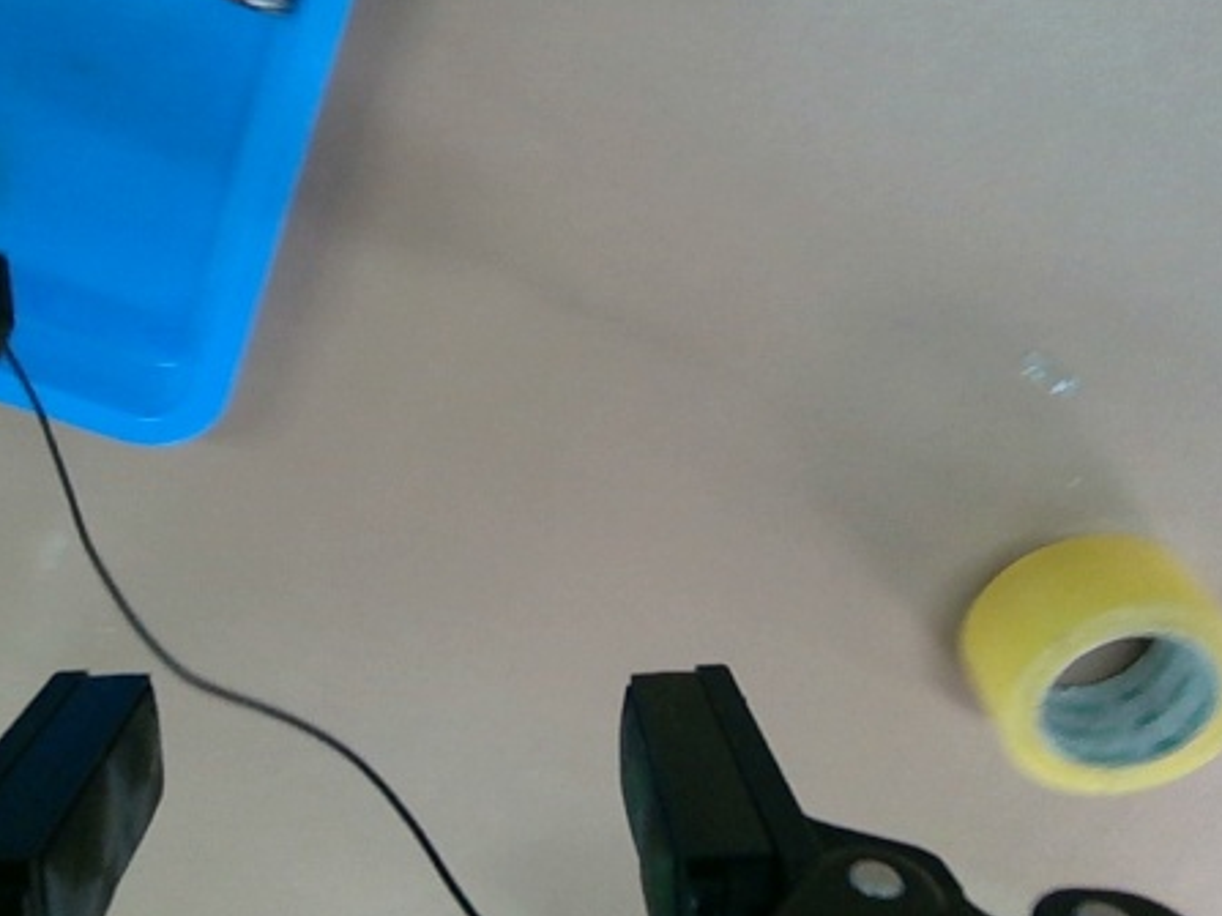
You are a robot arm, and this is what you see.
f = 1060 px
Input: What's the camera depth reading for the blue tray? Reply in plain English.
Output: Measured from the camera, the blue tray is 0.417 metres away.
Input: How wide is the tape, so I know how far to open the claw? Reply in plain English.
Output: From the image, the width of the tape is estimated at 0.105 metres.
